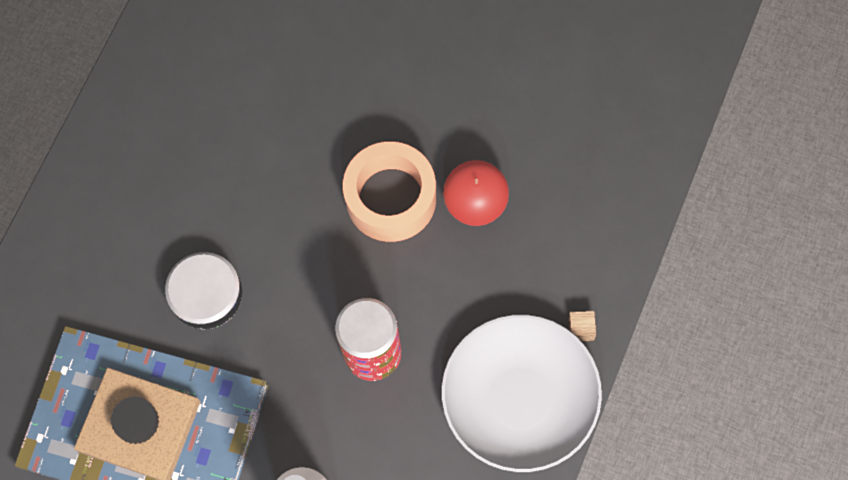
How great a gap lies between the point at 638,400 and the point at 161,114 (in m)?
1.130

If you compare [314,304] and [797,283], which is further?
[797,283]

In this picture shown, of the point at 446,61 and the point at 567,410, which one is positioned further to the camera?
the point at 446,61

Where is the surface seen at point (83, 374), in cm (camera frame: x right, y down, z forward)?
(-38.7, 15.3, 167.3)

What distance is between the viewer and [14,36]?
281.8 cm

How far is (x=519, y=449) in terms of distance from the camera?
5.396ft

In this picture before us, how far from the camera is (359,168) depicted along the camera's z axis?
1.711 metres

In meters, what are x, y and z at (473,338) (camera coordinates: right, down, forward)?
(0.056, 0.111, 1.659)

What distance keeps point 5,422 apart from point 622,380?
1.224 m

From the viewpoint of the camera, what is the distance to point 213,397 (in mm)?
1661

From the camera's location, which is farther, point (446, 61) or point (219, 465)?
point (446, 61)

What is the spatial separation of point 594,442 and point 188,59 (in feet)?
3.616

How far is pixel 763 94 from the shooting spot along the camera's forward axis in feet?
8.987

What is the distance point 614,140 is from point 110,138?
60.9 centimetres

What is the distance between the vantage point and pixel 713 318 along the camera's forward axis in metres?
2.611

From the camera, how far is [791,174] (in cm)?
269.0

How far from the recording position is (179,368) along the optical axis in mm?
1672
